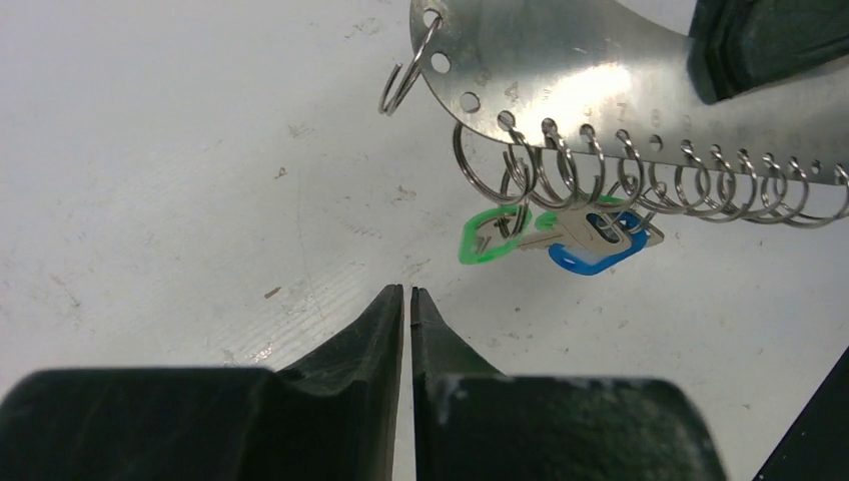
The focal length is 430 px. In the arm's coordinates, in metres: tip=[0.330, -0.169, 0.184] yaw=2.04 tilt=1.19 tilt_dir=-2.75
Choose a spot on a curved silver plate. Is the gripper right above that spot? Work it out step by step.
Curved silver plate: at (573, 62)
Where the gripper would land: (369, 337)
Error right in the image: about 0.025 m
Error up in the image: about 0.040 m
Image right, in the arm's axes = (cos(yaw), sin(yaw)) = (cos(2.04), sin(2.04)) = (-0.452, 0.892)
Image up, in the arm's axes = (-sin(yaw), cos(yaw)) = (-0.892, -0.452)
Move = error right * image right + error up * image up = 0.025 * (-0.452, 0.892) + 0.040 * (-0.892, -0.452) = (-0.047, 0.004) m
Goal = tip + move = (0.330, -0.169) + (-0.047, 0.004) = (0.283, -0.165) m
Distance to move = sqrt((-0.047)^2 + 0.004^2) = 0.047 m
Lined up (within 0.02 m)? 0.047 >= 0.02, so no
